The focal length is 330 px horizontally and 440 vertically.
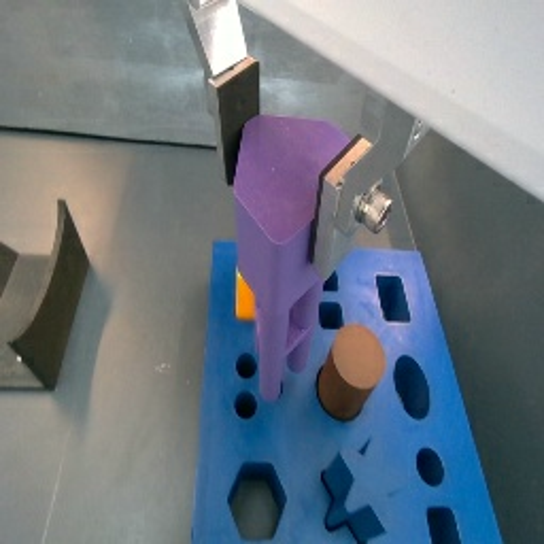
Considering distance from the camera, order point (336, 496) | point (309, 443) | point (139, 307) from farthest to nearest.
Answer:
point (139, 307), point (309, 443), point (336, 496)

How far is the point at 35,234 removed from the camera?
39.8 centimetres

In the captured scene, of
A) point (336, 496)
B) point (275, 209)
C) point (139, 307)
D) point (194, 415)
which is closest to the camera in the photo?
point (275, 209)

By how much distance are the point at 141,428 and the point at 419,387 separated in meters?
0.263

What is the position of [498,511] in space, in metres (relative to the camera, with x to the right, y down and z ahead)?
(0.210, 0.163, 0.298)

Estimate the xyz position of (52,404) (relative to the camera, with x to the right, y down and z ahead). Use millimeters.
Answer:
(-203, 95, 311)

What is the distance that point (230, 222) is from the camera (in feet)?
1.428

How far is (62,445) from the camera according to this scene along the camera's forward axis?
29.6 cm

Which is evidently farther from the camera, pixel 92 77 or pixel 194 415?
pixel 92 77

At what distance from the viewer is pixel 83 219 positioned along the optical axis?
1.362ft

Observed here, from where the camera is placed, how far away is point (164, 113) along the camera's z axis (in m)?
0.484

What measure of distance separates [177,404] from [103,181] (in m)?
0.265

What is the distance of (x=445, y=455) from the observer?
10.68 inches

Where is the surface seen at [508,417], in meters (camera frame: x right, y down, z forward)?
(0.222, 0.100, 0.300)

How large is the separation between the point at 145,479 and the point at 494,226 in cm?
38.5

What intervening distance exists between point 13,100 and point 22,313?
273mm

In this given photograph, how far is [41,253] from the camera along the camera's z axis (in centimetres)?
38.6

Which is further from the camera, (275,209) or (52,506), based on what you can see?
(52,506)

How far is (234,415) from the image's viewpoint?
0.890 feet

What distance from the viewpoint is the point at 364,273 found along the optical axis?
1.150ft

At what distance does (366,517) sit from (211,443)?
0.391 ft

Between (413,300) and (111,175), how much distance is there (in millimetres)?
401
